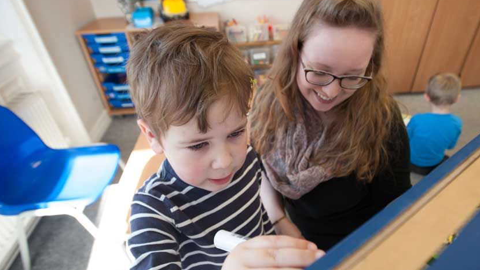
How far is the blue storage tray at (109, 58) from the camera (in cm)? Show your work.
Opposite edges: (90, 57), (129, 55)
Actual size ≈ 33.3 cm
Apparent size = √((129 − 90)² + (57 − 55)²) = 39 px
Focal length ≈ 280 px
Depth = focal length × actual size ÷ apparent size = 280 × 33.3 ÷ 39 = 239.1 cm
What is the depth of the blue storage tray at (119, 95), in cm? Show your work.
Opposite edges: (105, 95), (130, 95)
Actual size ≈ 22.4 cm
Apparent size = 130 − 105 = 25 px
Depth = focal length × actual size ÷ apparent size = 280 × 22.4 ÷ 25 = 250.9 cm
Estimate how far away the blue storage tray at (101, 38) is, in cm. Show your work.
Opposite edges: (83, 39), (126, 37)
Actual size ≈ 35.2 cm
Apparent size = √((126 − 83)² + (39 − 37)²) = 43 px
Depth = focal length × actual size ÷ apparent size = 280 × 35.2 ÷ 43 = 229.2 cm
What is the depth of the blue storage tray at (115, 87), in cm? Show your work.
Opposite edges: (102, 86), (129, 88)
Actual size ≈ 24.4 cm
Apparent size = √((129 − 102)² + (88 − 86)²) = 27 px
Depth = focal length × actual size ÷ apparent size = 280 × 24.4 ÷ 27 = 253.0 cm
